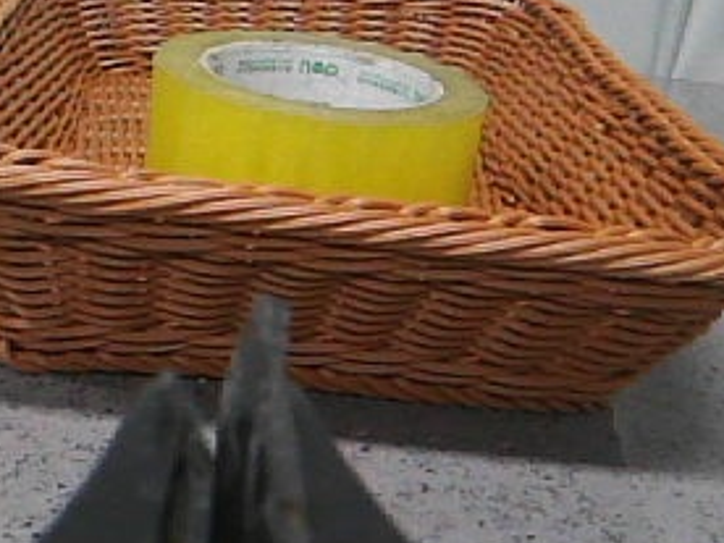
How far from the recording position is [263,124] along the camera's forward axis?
0.377 meters

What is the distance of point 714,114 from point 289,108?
429 millimetres

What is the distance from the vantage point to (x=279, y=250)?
30.6 centimetres

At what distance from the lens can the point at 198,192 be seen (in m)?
0.296

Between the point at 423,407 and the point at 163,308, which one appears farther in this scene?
the point at 423,407

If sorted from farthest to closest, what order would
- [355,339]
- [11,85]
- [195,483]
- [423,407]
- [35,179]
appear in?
[11,85] > [423,407] > [355,339] > [35,179] > [195,483]

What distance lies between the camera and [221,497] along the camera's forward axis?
10.6 centimetres

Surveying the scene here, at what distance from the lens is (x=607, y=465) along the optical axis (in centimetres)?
34.9

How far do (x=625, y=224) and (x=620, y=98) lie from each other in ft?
0.216

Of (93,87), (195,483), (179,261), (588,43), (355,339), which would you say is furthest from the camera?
(93,87)

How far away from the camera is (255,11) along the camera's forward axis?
0.608 metres

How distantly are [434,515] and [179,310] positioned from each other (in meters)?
0.080

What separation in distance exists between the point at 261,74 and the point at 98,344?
156mm

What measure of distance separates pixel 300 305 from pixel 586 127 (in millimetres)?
190

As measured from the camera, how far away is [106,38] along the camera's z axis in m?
0.596

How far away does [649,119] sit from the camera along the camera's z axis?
435mm

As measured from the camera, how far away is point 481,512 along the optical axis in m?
0.317

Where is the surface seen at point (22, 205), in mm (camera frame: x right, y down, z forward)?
(-79, -15, 295)

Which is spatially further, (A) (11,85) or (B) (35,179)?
(A) (11,85)

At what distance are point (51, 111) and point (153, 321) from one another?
7.37 inches

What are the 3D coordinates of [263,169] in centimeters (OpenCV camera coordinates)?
(-2.9, -3.0, 38.0)

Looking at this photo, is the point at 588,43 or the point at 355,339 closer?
the point at 355,339

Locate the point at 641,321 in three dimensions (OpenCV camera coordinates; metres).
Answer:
(0.069, 0.012, 0.331)
